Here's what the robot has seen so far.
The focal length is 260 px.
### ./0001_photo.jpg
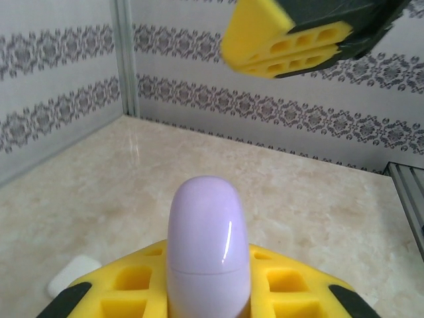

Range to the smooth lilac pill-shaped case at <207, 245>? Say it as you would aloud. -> Six centimetres.
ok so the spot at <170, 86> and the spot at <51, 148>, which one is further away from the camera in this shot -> The spot at <170, 86>.
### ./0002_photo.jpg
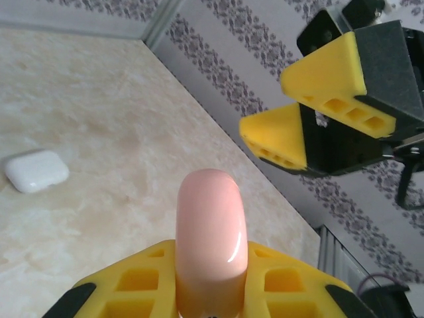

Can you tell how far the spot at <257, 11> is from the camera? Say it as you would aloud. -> Sixty-two centimetres.
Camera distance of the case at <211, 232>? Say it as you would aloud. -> Seven centimetres.
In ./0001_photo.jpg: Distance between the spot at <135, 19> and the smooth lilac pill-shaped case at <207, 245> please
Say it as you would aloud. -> Seventy-six centimetres.
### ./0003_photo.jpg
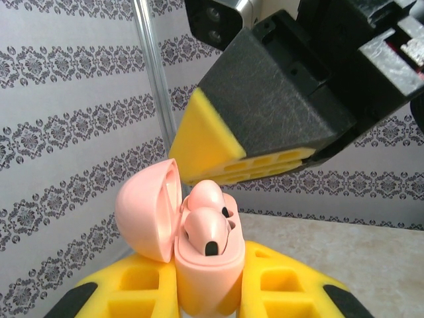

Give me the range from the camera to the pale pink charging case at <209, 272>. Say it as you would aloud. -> Six centimetres.
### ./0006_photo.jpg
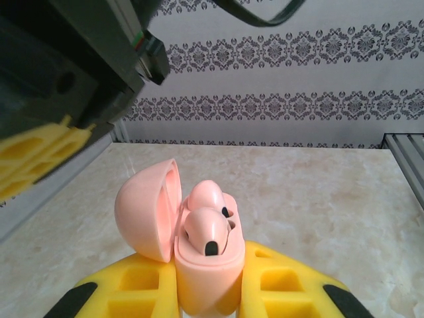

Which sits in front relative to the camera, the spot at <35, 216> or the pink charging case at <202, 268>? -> The pink charging case at <202, 268>.
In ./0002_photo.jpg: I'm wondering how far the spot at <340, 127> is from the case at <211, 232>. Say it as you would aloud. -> Eighteen centimetres.
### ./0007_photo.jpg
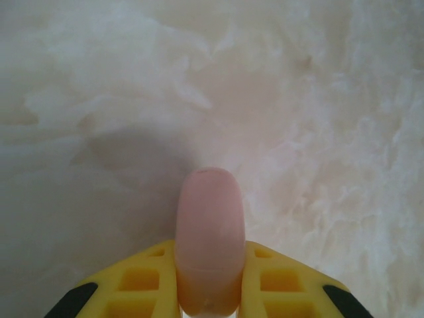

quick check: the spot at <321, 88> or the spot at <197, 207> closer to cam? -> The spot at <197, 207>.
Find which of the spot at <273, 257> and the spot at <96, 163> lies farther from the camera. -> The spot at <96, 163>.
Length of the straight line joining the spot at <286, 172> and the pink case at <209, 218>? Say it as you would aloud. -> Nine centimetres.
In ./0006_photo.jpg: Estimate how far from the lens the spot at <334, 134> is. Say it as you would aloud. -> Sixty-four centimetres.
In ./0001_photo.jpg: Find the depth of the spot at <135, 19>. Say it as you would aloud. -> Sixty-eight centimetres.
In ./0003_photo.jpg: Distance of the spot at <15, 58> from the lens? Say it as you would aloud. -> Forty-eight centimetres.
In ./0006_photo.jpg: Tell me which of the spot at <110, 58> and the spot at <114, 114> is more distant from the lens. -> The spot at <114, 114>.
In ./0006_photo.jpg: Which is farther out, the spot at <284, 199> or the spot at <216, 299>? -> The spot at <284, 199>.
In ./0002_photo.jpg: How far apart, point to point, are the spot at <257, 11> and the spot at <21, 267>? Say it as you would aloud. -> Sixty-seven centimetres.
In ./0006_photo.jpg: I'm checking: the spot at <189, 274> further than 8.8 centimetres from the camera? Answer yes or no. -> No.
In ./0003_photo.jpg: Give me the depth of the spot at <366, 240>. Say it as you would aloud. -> Fifty-five centimetres.
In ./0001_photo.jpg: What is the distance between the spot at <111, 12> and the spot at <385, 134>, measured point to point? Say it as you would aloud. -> Seventy-three centimetres.
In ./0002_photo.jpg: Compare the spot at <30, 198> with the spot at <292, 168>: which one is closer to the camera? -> The spot at <292, 168>.
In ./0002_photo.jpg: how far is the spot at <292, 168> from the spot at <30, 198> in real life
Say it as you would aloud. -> Twenty-eight centimetres.
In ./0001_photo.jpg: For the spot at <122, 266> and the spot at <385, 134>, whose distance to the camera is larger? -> The spot at <385, 134>.
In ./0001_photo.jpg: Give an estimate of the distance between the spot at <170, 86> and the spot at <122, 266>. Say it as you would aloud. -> Seventy-two centimetres.
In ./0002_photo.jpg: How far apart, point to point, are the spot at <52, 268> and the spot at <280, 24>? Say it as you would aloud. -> Sixty-four centimetres.
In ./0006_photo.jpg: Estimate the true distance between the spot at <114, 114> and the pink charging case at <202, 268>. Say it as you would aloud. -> Six centimetres.
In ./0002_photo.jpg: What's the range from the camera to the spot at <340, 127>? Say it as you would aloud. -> Twenty-one centimetres.
